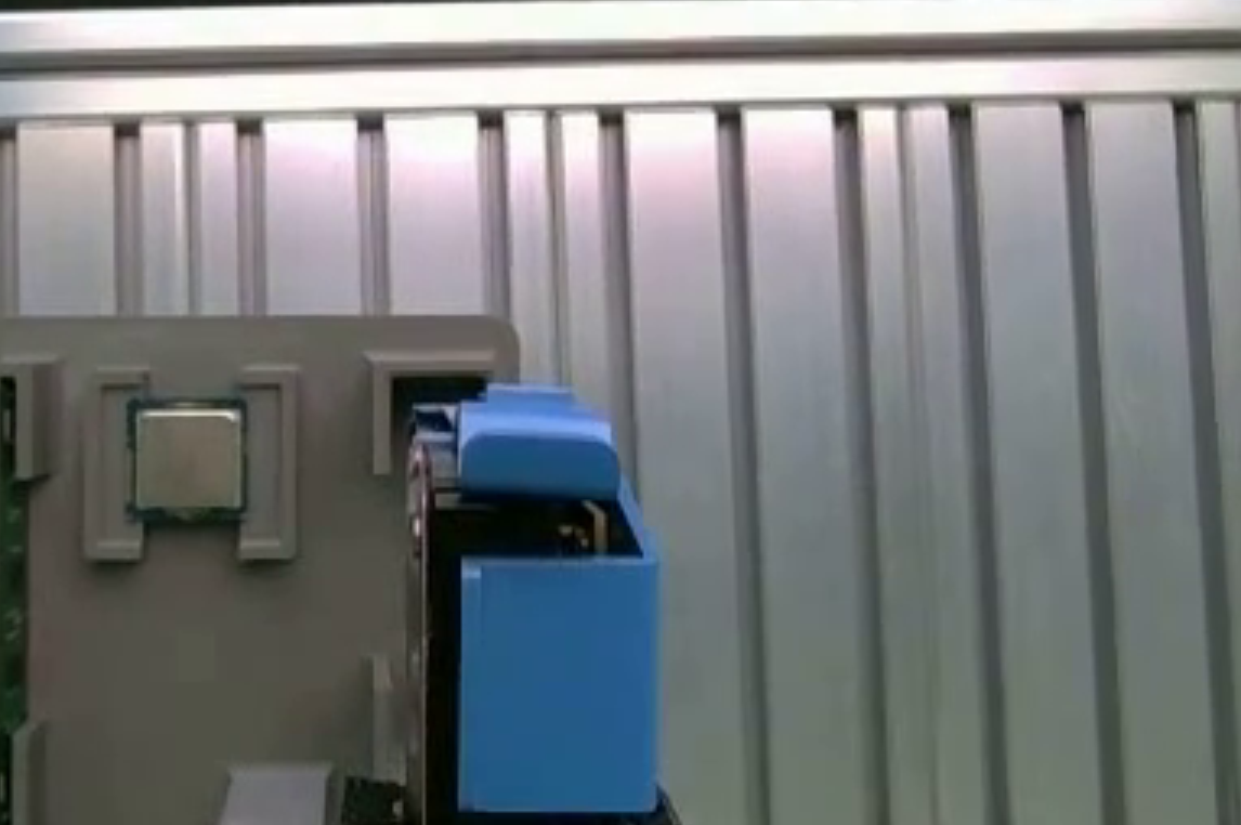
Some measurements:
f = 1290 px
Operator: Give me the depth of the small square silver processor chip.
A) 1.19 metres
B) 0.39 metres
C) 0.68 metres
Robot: B) 0.39 metres
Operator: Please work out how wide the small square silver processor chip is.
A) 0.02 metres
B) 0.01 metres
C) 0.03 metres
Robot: C) 0.03 metres
